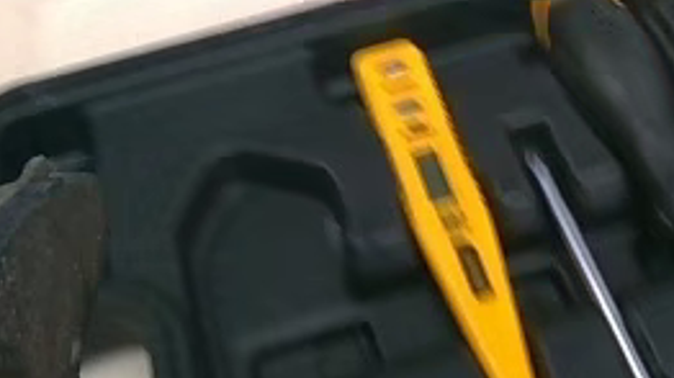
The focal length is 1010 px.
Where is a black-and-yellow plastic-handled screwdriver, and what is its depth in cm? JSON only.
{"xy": [451, 225], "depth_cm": 22.4}
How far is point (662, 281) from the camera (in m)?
0.21
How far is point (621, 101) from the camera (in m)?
0.23
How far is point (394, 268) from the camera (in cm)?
22.4
